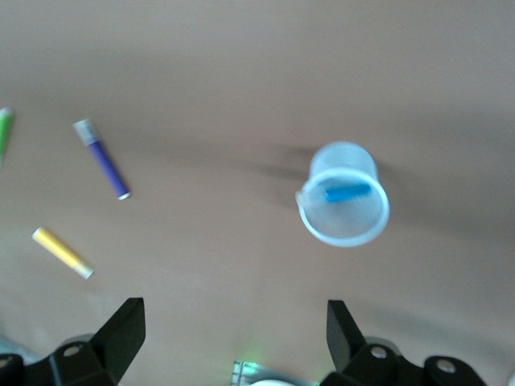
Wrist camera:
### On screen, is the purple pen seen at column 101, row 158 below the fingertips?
no

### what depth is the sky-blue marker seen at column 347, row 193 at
39.8 centimeters

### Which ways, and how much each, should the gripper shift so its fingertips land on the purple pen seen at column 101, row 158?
22.8 centimeters left, 7.7 centimeters up, 32.5 centimeters forward

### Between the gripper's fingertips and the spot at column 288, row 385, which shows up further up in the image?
the gripper's fingertips

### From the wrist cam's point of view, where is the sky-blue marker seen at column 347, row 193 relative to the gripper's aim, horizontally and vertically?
12.5 centimeters right, 3.3 centimeters up

